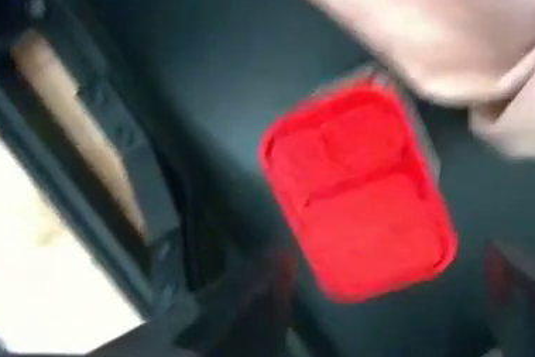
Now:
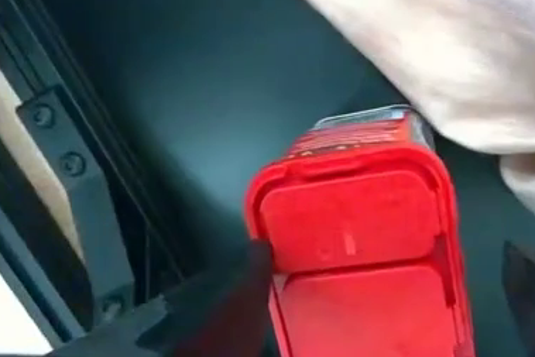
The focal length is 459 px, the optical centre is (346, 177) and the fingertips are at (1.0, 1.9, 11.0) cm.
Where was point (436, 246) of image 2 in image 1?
[405, 156]
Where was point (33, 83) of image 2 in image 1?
[87, 72]
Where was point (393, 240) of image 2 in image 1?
[372, 156]
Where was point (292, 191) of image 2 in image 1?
[294, 136]
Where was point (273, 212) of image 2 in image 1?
[281, 155]
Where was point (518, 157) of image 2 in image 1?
[481, 106]
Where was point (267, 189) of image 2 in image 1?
[275, 140]
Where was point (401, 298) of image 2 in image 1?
[385, 201]
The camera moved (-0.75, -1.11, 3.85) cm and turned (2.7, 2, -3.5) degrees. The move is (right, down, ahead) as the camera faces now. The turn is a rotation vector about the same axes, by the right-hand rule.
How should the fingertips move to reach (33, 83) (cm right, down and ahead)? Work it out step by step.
In image 1: (87, 72)
Lens distortion: small
Without the rotation = (87, 72) rotated by (-2.7, -2, 3.5) degrees = (75, 76)
Parallax in x = 75 - 33 = 42 px
Pixels from centre = 75 - 346 = -271 px
Depth = (focal length * move right - pixels from centre * move ahead) / parallax = (459 * (-0.75) - (-271) * 3.85) / 42 = (-344.25 - (-1043.35)) / 42 = 699.1 / 42 = 16.6 cm
Right of the camera: about -11.5 cm
Down from the camera: about -3.4 cm
From the fingertips = (right, down, depth) - fingertips = (-11.5, -3.4, 16.6) - (1.0, 1.9, 11.0) = (-12.5, -5.3, 5.6) cm
Between the fingers? no
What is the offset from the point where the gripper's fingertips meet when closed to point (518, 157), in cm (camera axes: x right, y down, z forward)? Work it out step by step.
In image 1: (481, 106)
Lens distortion: small
Without the rotation = (481, 106) rotated by (-2.7, -2, 3.5) degrees = (466, 136)
Parallax in x = 466 - 518 = -52 px
Pixels from centre = 466 - 346 = 120 px
Depth = (focal length * move right - pixels from centre * move ahead) / parallax = (459 * (-0.75) - 120 * 3.85) / (-52) = (-344.25 - 462) / (-52) = -806.25 / (-52) = 15.5 cm
Right of the camera = (x - centre x) * depth / focal length = (518 - 346) * 15.5 / 459 = 5.8 cm
Down from the camera = (y - centre y) * depth / focal length = (157 - 177) * 15.5 / 459 = -0.7 cm
From the fingertips = (right, down, depth) - fingertips = (5.8, -0.7, 15.5) - (1.0, 1.9, 11.0) = (4.8, -2.6, 4.5) cm
Between the fingers? no
